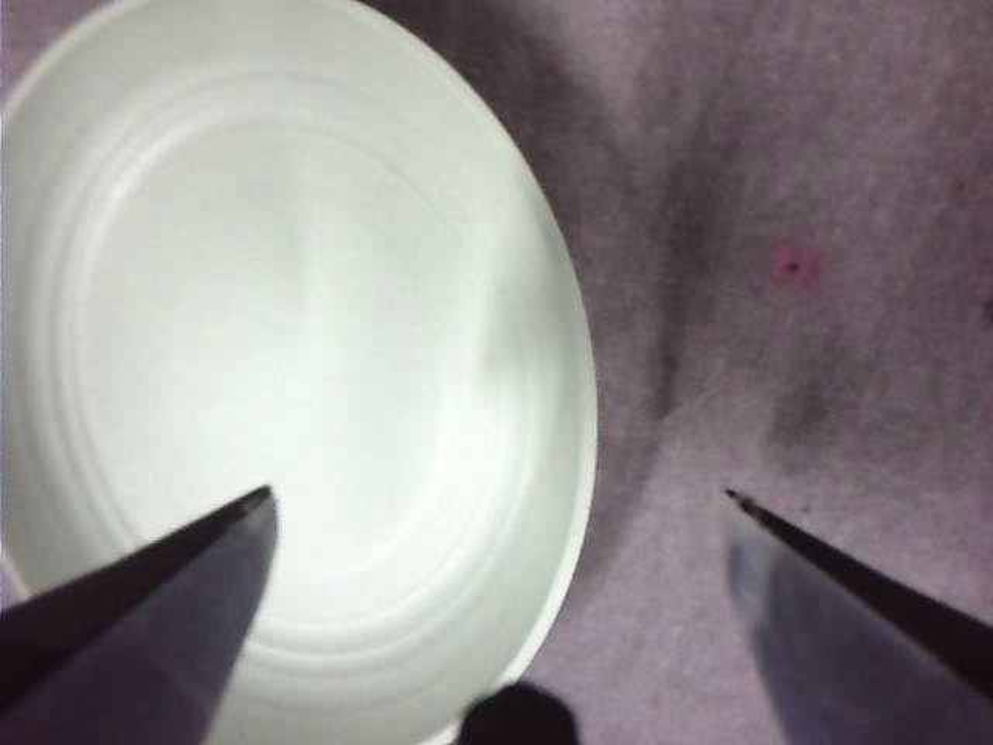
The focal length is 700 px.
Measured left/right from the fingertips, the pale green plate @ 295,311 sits 5.9 centimeters left.
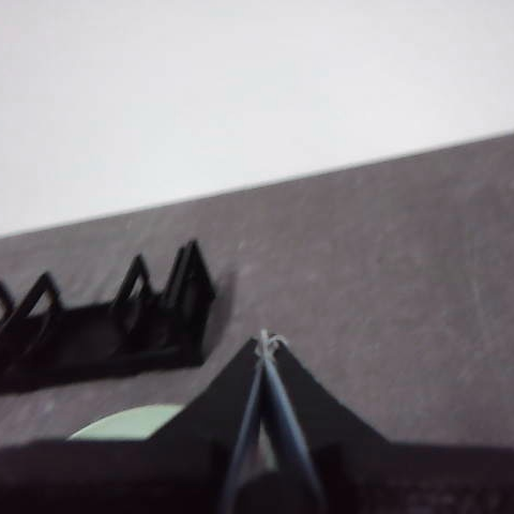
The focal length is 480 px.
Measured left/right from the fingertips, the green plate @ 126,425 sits 11.5 centimeters left.
